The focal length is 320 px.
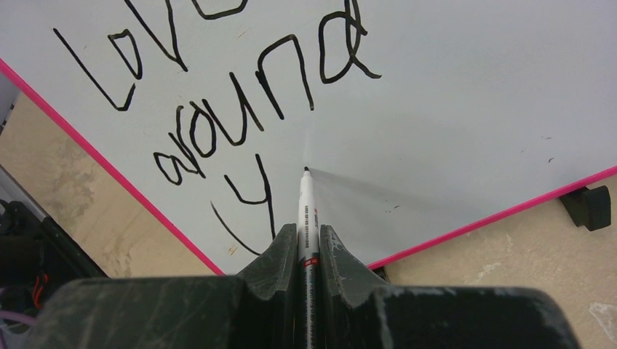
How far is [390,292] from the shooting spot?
38 mm

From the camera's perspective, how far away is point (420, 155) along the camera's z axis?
0.183 meters

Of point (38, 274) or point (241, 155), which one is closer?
point (241, 155)

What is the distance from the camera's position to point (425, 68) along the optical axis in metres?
0.156

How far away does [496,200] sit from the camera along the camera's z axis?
195mm

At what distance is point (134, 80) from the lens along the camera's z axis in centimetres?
16.9

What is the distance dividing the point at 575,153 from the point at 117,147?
0.875 feet

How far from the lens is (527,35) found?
14.5cm

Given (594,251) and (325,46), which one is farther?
(594,251)

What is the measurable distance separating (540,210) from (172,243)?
1.147 feet

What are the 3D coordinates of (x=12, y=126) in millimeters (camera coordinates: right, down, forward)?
(-473, -83, 490)

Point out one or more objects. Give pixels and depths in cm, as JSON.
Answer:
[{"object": "white marker", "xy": [305, 211], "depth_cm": 15.7}, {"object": "black clip", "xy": [587, 204], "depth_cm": 20.0}]

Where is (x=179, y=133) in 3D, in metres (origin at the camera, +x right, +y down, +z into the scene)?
(-0.079, -0.027, 0.185)

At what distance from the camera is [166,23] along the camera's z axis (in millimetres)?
152

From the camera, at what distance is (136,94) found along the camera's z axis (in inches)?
6.83

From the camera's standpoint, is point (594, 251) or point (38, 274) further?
point (38, 274)

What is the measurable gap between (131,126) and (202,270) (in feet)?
0.645

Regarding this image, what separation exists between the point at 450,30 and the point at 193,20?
4.80 inches
